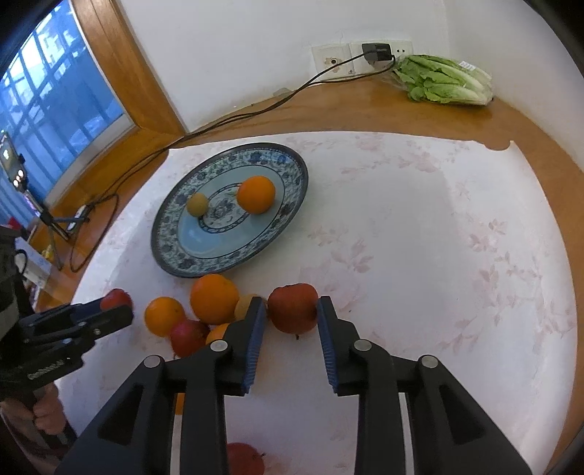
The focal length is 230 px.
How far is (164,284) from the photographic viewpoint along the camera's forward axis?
0.627ft

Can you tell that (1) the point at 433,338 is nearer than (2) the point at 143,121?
Yes

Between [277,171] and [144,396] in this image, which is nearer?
[144,396]

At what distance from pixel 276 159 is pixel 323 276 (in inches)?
5.66

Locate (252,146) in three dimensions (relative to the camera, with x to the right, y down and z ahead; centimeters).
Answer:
(-4.8, -12.0, 25.1)

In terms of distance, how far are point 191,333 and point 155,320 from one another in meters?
0.037

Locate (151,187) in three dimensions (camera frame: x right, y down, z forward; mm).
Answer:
(-233, -96, 315)

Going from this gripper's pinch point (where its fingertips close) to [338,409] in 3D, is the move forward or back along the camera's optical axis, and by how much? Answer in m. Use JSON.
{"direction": "back", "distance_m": 0.024}

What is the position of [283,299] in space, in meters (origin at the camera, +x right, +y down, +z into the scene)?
(-0.004, 0.028, 0.117)

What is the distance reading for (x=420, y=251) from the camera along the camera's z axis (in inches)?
5.68

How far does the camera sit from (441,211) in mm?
155

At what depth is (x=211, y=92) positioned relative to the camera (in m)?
0.389

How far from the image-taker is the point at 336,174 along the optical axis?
21.2cm

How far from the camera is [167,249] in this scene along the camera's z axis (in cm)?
20.2

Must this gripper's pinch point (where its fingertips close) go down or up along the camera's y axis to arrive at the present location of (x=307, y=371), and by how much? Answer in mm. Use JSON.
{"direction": "down", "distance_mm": 41}

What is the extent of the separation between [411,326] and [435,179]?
0.140 meters

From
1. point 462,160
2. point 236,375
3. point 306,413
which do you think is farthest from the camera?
point 462,160

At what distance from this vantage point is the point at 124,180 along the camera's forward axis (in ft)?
1.353

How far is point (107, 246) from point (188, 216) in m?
0.183

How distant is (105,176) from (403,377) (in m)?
0.695

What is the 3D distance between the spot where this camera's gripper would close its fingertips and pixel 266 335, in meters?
0.033

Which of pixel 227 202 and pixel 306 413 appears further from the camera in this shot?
pixel 227 202

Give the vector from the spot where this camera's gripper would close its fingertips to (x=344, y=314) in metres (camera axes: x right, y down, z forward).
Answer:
(0.033, 0.007, 0.009)

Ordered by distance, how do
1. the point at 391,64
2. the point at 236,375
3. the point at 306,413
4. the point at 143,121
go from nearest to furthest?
1. the point at 236,375
2. the point at 306,413
3. the point at 391,64
4. the point at 143,121

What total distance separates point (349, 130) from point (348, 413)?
0.997 ft

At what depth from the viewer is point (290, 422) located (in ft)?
0.348

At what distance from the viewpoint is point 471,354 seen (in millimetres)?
94
